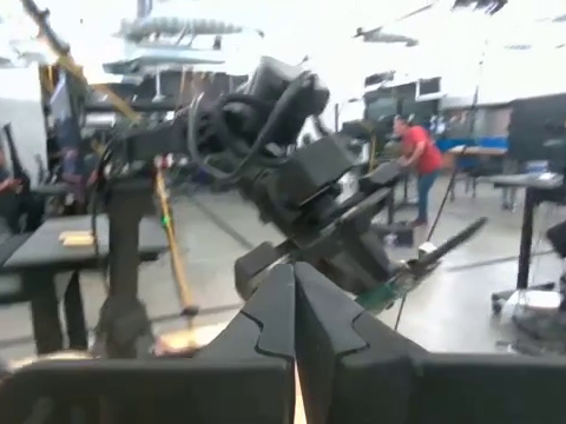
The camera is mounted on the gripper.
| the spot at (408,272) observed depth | 12.5 in |
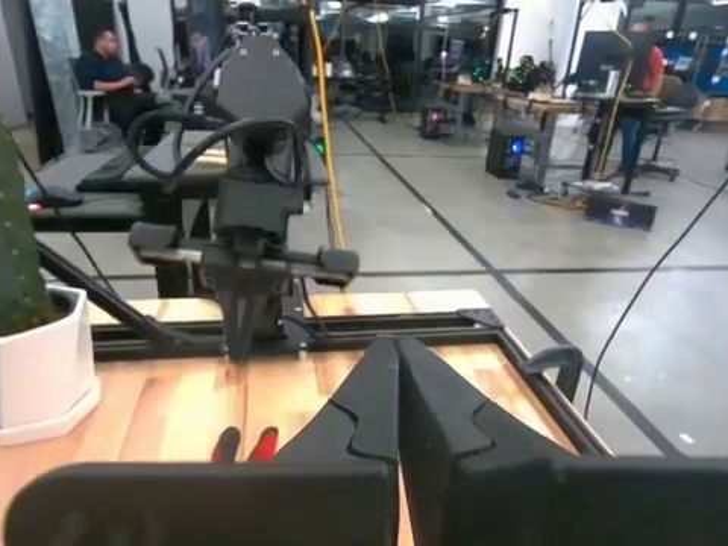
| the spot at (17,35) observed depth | 175.4 in |
